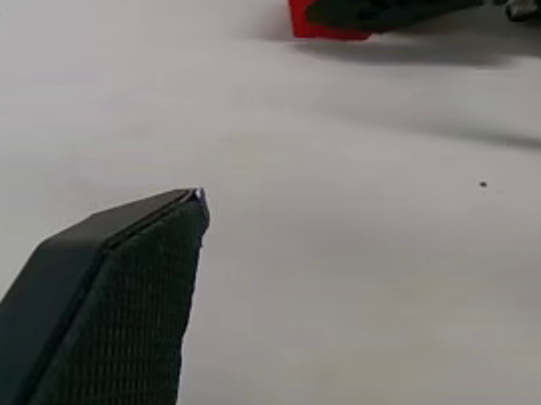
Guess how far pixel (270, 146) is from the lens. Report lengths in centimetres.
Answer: 24.4 cm
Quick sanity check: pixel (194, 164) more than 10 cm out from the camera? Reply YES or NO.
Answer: YES
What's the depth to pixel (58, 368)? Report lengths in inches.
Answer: 2.6 in
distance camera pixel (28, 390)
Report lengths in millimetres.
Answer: 65 mm
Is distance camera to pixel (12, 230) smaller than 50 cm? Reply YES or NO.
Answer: YES
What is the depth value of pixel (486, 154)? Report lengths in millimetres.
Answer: 222 mm
